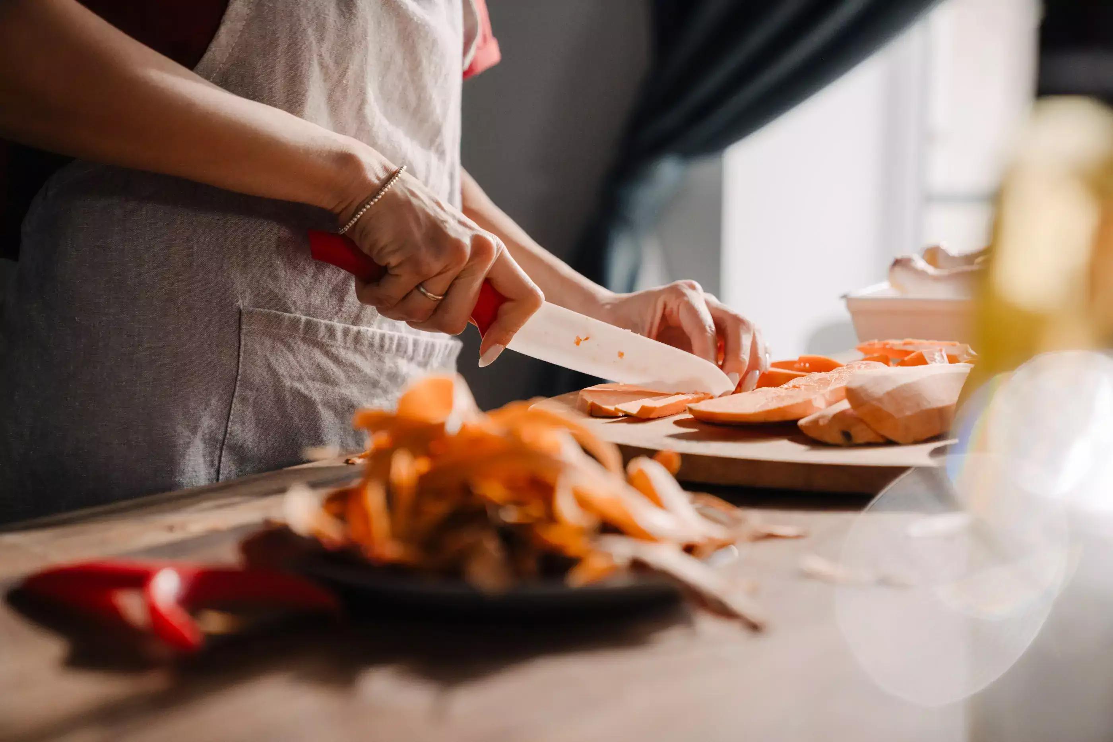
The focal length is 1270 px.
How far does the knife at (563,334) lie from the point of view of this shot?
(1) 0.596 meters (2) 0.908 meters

2

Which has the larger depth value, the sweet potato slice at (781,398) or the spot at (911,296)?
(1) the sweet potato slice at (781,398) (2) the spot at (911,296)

2

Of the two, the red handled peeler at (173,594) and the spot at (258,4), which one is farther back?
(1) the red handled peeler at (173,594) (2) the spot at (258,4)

2

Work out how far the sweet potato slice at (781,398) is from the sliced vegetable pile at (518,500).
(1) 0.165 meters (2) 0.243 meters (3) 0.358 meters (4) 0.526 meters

3

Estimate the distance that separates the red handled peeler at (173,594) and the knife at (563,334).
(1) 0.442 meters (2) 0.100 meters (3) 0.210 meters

1

